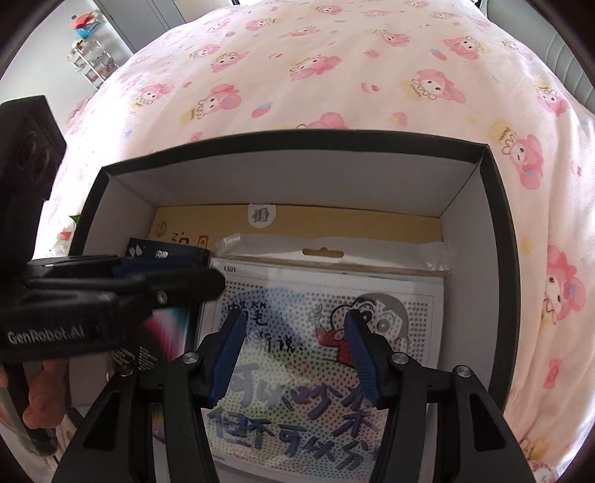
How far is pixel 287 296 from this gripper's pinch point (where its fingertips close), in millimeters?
21

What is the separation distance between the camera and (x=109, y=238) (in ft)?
0.547

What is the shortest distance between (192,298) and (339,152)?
0.112 metres

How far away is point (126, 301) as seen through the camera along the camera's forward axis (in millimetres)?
79

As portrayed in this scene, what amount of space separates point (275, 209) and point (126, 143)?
324 millimetres

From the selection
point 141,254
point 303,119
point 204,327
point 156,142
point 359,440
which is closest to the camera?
point 359,440

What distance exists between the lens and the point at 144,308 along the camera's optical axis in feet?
0.295

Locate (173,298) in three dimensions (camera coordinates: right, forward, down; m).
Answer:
(-0.062, 0.104, 0.023)

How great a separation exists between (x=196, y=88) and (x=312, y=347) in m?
0.424

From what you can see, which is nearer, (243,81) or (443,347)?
(443,347)

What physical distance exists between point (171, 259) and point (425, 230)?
19.9 centimetres

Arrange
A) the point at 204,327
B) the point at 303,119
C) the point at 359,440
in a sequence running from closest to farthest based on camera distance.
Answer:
the point at 359,440 → the point at 204,327 → the point at 303,119

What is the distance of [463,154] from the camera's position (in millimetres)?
89

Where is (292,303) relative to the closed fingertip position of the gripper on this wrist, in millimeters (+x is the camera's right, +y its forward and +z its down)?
(-3, 16, -5)

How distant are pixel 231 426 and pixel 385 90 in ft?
1.213

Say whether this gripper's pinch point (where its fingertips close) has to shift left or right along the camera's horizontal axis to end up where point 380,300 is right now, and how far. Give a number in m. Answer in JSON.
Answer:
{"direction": "right", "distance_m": 0.052}

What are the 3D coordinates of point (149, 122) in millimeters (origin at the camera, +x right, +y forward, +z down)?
(-247, 285, -224)

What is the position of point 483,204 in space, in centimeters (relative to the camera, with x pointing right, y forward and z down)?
(10.2, 9.0, -2.7)

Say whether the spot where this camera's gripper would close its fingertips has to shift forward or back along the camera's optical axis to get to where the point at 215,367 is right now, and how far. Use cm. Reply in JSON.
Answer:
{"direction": "back", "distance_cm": 5.8}

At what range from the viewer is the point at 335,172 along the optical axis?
132 mm

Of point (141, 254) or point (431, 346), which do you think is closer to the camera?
point (431, 346)

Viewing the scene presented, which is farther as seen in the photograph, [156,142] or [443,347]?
[156,142]

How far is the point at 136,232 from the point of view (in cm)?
20.1

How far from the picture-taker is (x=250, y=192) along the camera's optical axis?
0.172 meters

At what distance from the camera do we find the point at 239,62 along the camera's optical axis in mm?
300

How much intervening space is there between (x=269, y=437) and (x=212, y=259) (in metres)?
0.139

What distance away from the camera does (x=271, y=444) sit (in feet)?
0.389
